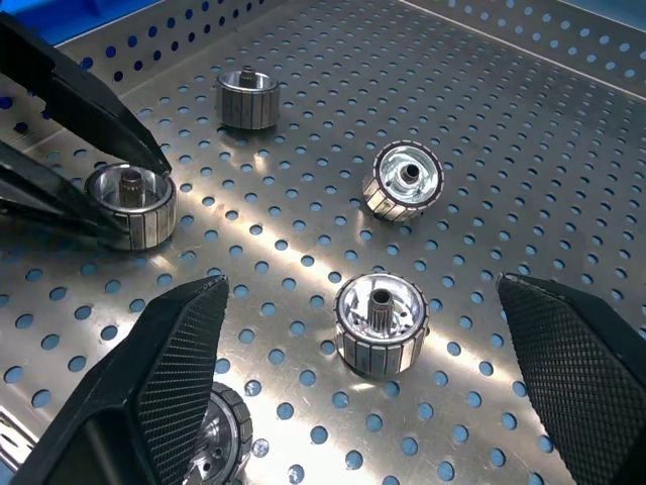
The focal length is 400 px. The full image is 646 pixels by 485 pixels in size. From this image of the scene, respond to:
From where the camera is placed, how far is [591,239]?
9.74 inches

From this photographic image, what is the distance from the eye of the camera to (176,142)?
24.4 centimetres

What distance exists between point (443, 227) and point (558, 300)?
0.163 meters

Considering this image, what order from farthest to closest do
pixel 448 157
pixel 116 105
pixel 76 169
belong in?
pixel 448 157 → pixel 76 169 → pixel 116 105

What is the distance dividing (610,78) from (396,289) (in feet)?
1.122

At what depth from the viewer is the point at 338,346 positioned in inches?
6.97

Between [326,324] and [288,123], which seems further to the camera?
[288,123]

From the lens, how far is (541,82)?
1.147 ft

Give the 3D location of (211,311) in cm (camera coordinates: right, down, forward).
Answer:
(-2.4, 1.6, 9.2)

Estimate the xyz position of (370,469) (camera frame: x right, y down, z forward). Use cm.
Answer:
(2.1, 9.0, 15.6)

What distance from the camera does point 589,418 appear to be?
0.068 m

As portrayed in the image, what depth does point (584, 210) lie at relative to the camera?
26.2 centimetres

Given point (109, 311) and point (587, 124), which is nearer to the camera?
point (109, 311)

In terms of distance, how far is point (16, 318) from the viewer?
6.64 inches

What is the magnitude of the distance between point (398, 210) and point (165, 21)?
0.199 meters

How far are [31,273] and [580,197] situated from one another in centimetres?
32.9

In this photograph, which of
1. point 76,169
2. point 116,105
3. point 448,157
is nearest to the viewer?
point 116,105

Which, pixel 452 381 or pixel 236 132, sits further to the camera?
pixel 236 132

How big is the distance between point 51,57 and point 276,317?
0.140 meters

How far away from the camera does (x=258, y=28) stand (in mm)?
332

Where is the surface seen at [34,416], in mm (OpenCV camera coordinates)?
(-106, 66, 148)

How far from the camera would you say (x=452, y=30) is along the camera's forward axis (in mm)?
378

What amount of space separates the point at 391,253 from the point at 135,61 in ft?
0.672
